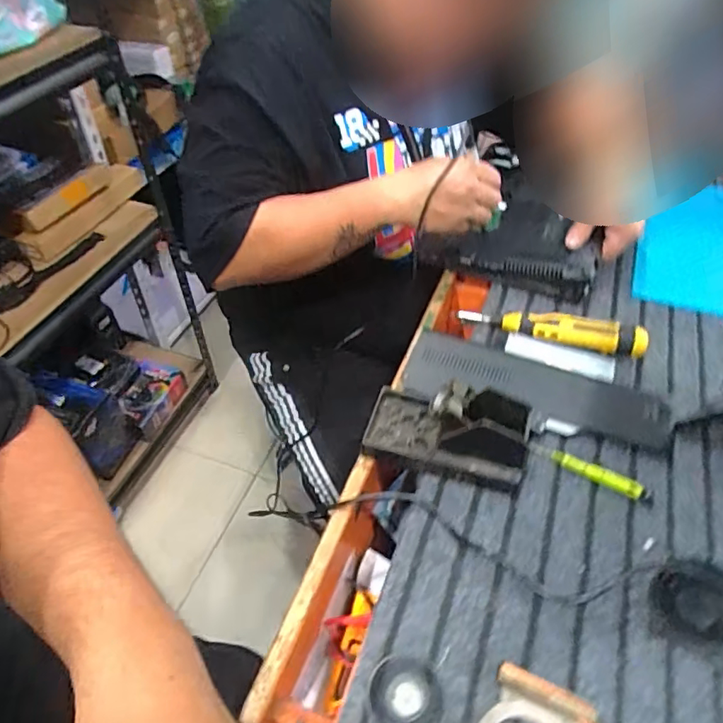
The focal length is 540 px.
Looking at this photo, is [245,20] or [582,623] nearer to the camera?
[582,623]

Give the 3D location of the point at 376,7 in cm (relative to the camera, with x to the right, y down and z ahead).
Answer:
(1.9, -46.3, 70.6)

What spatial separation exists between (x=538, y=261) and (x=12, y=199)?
984mm

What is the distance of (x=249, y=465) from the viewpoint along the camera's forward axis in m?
1.432

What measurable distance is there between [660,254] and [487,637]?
659 mm

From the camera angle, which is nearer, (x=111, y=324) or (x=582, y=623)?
(x=582, y=623)

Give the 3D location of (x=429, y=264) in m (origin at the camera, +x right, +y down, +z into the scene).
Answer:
(0.106, -0.153, 0.851)

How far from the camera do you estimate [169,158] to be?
1.402 meters

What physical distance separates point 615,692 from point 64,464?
43.4 centimetres

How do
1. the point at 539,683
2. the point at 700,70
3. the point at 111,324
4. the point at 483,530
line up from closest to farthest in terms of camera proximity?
the point at 539,683
the point at 483,530
the point at 700,70
the point at 111,324

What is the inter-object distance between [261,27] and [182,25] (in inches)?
48.37

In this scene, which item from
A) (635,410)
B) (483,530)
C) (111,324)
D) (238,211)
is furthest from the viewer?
(111,324)

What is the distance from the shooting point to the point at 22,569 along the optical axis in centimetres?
26.9

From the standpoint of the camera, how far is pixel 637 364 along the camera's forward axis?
25.16 inches

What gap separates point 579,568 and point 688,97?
1.106 m

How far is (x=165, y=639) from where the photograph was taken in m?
0.234

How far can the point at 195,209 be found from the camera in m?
0.686

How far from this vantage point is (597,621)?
1.488 ft

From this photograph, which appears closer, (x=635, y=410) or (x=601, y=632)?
(x=601, y=632)

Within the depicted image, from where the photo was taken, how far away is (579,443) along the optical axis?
57.6 centimetres

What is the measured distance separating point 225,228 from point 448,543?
0.443 metres

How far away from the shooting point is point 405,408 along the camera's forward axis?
0.593m

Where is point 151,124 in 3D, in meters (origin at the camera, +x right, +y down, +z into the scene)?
(-0.524, -0.591, 1.345)
